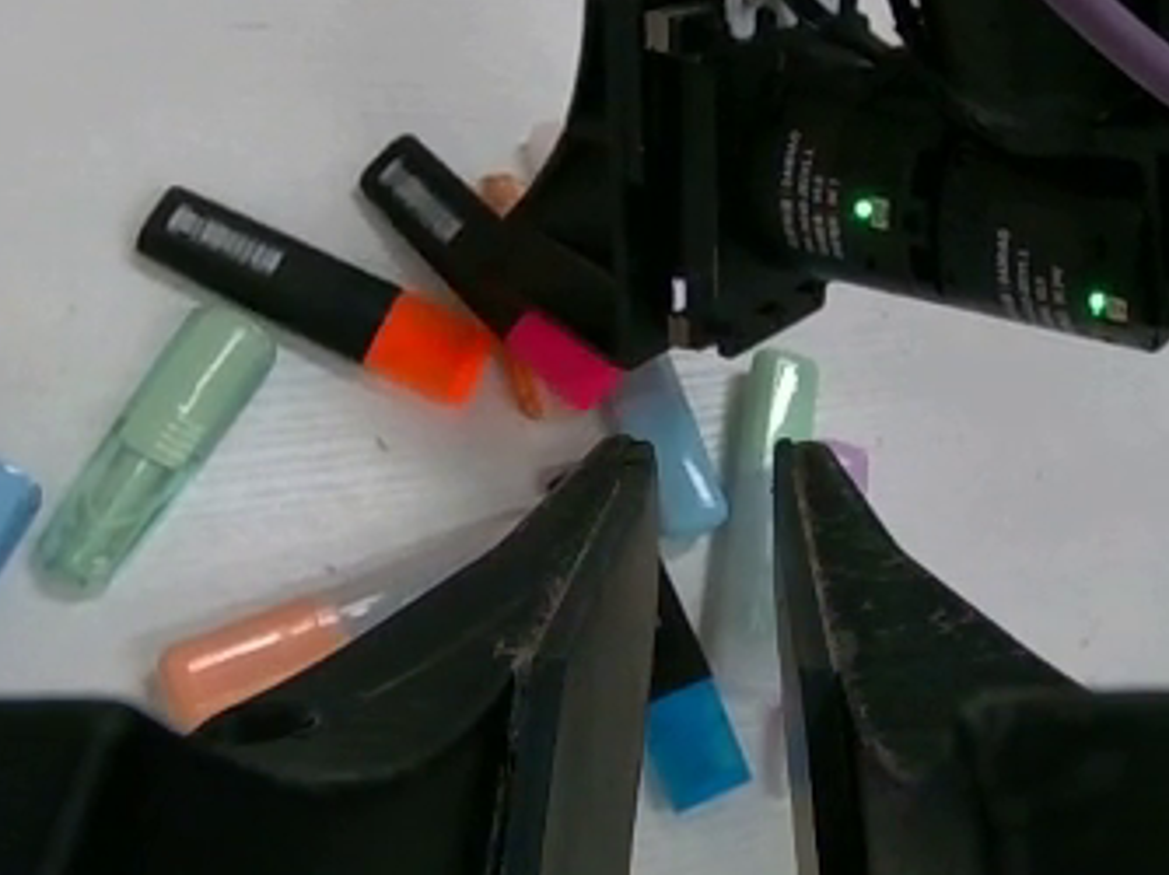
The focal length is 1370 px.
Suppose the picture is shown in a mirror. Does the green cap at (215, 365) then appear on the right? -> yes
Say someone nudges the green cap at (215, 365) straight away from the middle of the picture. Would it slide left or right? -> left
